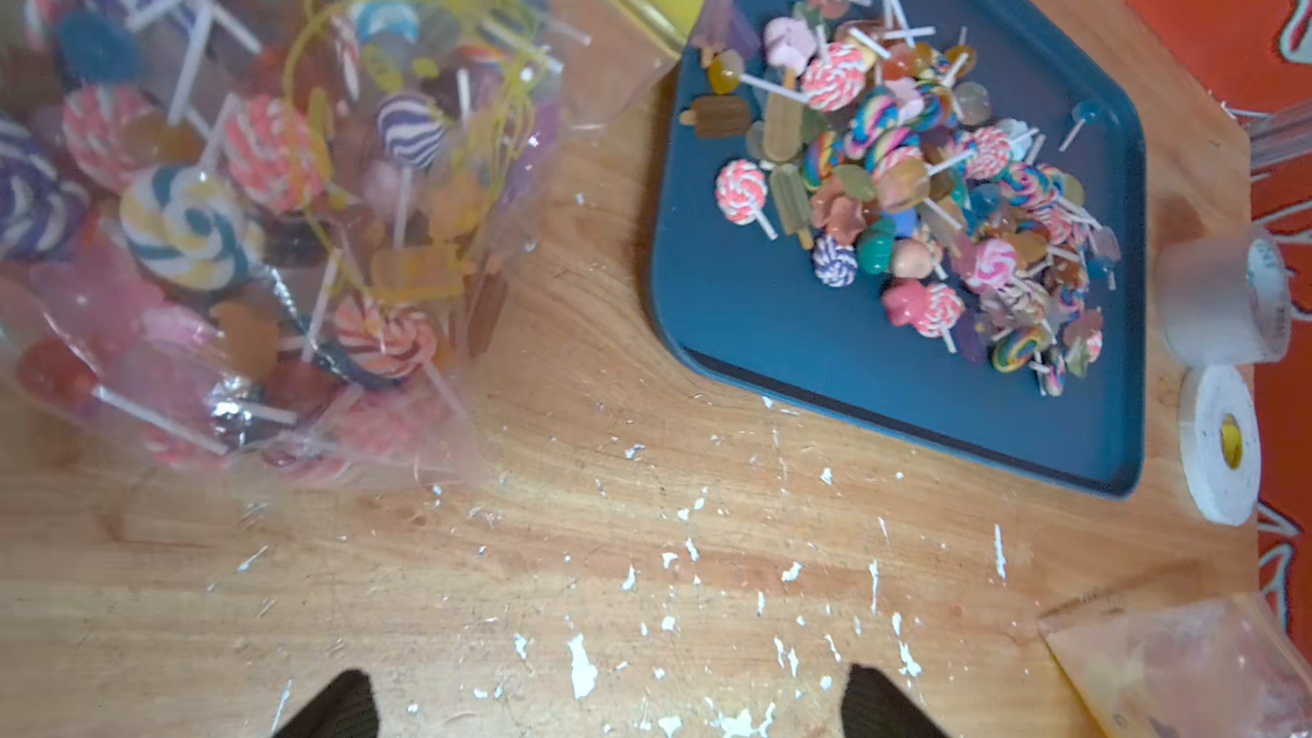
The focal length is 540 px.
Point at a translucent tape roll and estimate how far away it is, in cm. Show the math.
Location: (1222, 297)
Endpoints: (1214, 236), (1233, 367)
Apparent span = sqrt((1233 - 1214)^2 + (367 - 236)^2) = 132 px
Real span: about 9.1 cm
Depth = focal length * real span / apparent span = 540 * 9.1 / 132 = 37.2 cm
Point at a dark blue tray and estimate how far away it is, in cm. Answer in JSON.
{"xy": [785, 321], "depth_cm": 24.3}
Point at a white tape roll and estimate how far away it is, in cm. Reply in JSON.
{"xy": [1218, 443], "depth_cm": 42.2}
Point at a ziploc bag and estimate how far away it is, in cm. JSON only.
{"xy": [196, 212], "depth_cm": 12.9}
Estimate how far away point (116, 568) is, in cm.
14.1
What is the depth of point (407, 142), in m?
0.153
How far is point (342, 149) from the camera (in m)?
0.146
